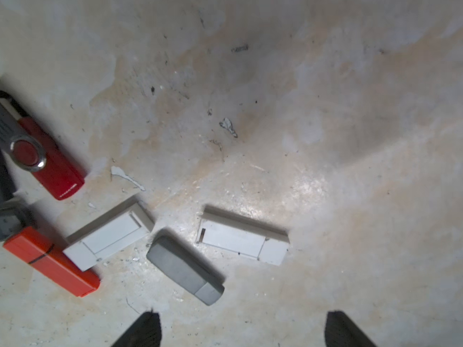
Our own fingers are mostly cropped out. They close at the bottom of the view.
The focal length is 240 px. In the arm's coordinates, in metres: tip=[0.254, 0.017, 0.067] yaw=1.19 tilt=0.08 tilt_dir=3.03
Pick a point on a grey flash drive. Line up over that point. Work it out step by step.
Grey flash drive: pixel (184, 265)
Where the gripper would land: (234, 244)
Offset right in the picture ≈ -0.032 m
Offset up in the picture ≈ -0.015 m
Picture right, in the arm's axes = (cos(yaw), sin(yaw)) = (cos(1.19), sin(1.19)) = (0.372, 0.928)
Picture up, in the arm's axes = (-sin(yaw), cos(yaw)) = (-0.928, 0.372)
Move = offset right × picture right + offset up × picture up = -0.032 × (0.372, 0.928) + (-0.015) × (-0.928, 0.372) = (0.002, -0.035) m
Goal = tip + move = (0.254, 0.017) + (0.002, -0.035) = (0.256, -0.018) m
Distance to move = √(0.002² + (-0.035)²) = 0.035 m
Lined up already (within 0.02 m)? 0.035 ≥ 0.02, so no
